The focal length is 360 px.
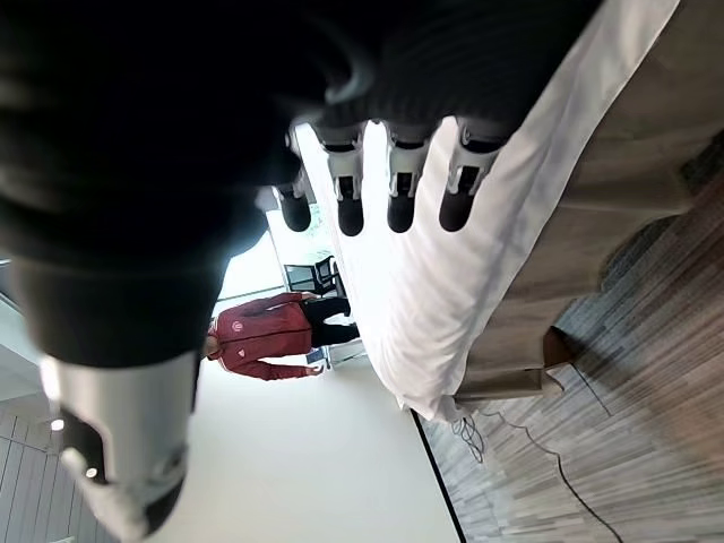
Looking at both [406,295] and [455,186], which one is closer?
[455,186]

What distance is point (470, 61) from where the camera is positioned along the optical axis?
2.86 inches

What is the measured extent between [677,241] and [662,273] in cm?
7.2

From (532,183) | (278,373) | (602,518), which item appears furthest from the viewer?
(278,373)

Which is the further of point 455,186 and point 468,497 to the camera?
point 468,497

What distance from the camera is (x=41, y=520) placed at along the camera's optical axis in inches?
85.27

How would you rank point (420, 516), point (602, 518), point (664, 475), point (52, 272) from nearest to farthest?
point (52, 272) < point (664, 475) < point (602, 518) < point (420, 516)

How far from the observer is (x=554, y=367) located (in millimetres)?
972

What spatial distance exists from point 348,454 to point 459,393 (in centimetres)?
164.6

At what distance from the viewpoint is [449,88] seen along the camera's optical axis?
79mm

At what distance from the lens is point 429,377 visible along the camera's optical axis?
72.7 cm

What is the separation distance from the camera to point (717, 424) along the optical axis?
2.238 feet

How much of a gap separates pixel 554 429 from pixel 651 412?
364 millimetres

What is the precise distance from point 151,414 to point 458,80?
96 millimetres

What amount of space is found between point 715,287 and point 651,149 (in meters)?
0.456

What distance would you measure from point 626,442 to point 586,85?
97.7 cm

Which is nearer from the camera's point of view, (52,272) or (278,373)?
(52,272)

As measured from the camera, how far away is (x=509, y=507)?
154.5 cm

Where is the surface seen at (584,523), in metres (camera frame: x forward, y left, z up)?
(1.120, -0.751, -0.734)

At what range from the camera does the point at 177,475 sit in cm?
10.0

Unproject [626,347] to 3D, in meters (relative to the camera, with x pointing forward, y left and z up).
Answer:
(0.834, -0.654, -0.136)

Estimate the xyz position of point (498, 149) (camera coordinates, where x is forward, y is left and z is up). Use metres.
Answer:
(0.114, -0.049, 0.044)

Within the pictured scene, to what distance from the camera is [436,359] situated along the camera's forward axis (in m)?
0.668
